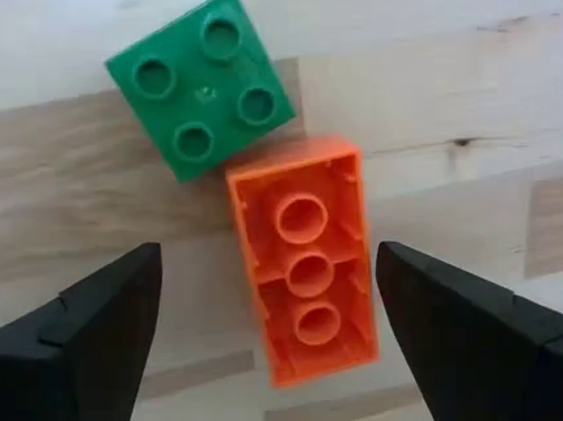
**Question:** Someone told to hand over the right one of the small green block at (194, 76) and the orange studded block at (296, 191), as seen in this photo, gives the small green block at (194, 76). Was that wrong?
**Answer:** yes

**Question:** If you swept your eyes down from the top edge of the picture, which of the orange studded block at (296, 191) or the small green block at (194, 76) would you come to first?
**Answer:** the small green block

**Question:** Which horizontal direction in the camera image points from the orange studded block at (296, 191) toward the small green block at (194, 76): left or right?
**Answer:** left

